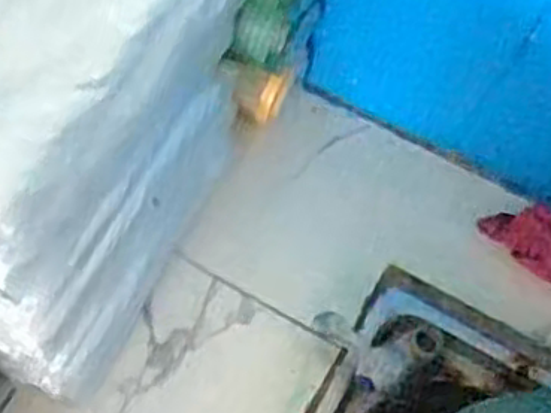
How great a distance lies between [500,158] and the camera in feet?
2.365

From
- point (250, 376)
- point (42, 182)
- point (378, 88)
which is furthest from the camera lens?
point (378, 88)

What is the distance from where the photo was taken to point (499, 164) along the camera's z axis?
72.3 cm

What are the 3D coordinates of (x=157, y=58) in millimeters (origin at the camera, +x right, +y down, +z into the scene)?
(-67, -85, 521)

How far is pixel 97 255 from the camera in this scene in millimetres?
569

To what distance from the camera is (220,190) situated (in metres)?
0.706

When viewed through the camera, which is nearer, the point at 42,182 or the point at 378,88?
the point at 42,182

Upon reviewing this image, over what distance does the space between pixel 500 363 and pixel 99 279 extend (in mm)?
312

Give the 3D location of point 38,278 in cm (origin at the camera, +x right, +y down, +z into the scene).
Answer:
(-13.3, 4.0, 50.5)

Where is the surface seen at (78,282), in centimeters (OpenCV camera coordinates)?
(-12.2, 4.7, 56.0)

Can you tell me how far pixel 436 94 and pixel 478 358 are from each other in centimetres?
20.2

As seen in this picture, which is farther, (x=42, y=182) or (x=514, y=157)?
(x=514, y=157)

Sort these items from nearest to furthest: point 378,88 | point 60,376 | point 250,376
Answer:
point 60,376
point 250,376
point 378,88

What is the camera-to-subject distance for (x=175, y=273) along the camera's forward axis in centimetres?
68.0

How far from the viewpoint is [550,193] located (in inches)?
27.70

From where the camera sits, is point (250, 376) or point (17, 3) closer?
point (17, 3)

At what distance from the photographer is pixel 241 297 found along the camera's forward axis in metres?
0.692

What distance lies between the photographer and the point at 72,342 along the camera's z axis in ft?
1.923

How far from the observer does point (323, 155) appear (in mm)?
737

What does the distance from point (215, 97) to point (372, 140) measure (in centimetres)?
16.2

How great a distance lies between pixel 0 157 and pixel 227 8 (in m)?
0.189

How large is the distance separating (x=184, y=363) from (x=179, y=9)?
0.273m

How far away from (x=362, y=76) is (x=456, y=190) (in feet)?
0.378
